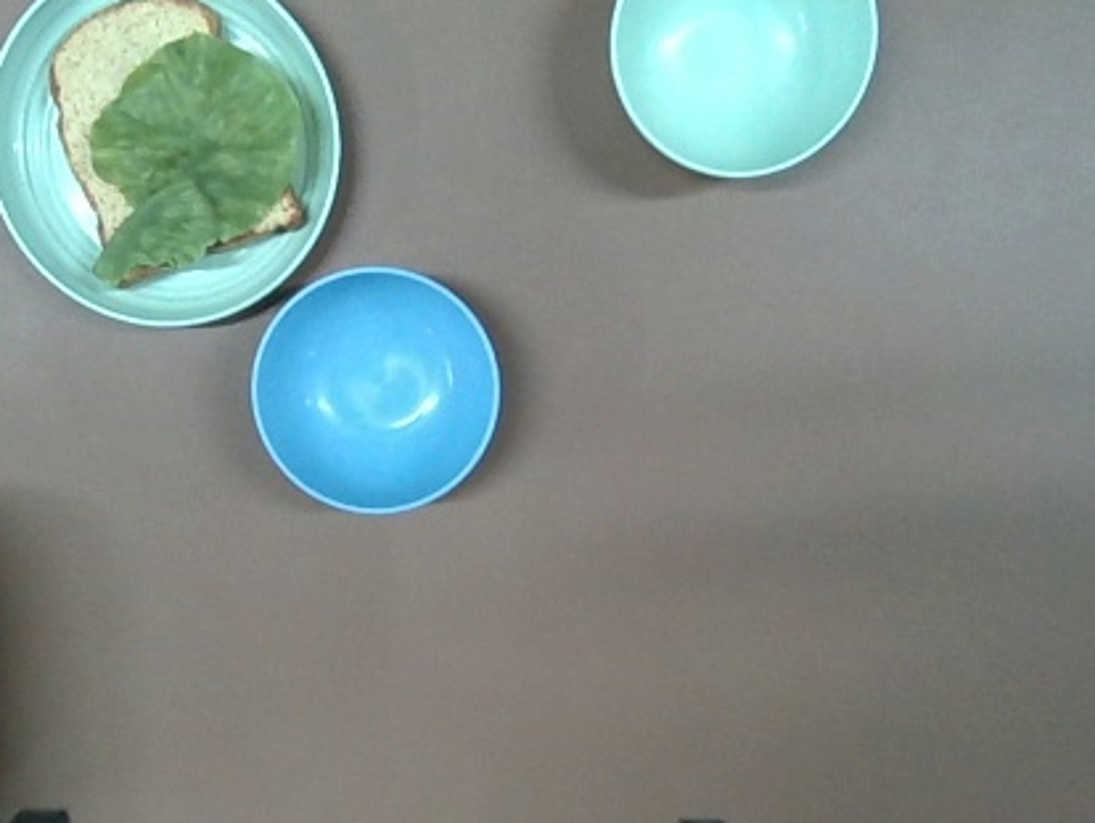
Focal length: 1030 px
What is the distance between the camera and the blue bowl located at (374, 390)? 60.1 centimeters
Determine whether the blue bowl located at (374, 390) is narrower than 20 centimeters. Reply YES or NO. YES
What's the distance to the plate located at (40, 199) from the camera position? 58.3 centimeters
